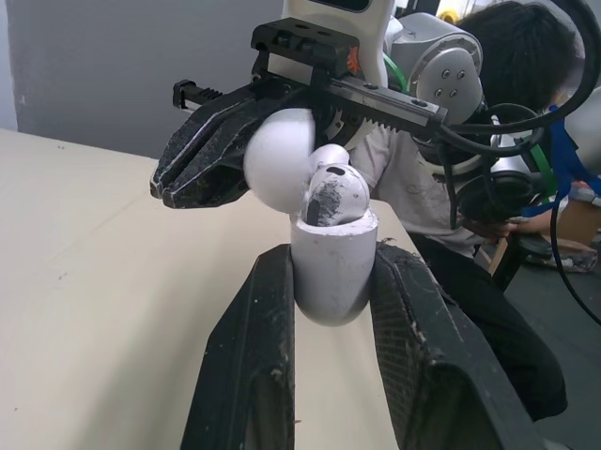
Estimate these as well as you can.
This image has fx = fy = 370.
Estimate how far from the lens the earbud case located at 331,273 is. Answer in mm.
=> 80 millimeters
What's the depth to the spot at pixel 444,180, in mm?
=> 297 millimeters
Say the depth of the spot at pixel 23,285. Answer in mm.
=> 286 millimeters
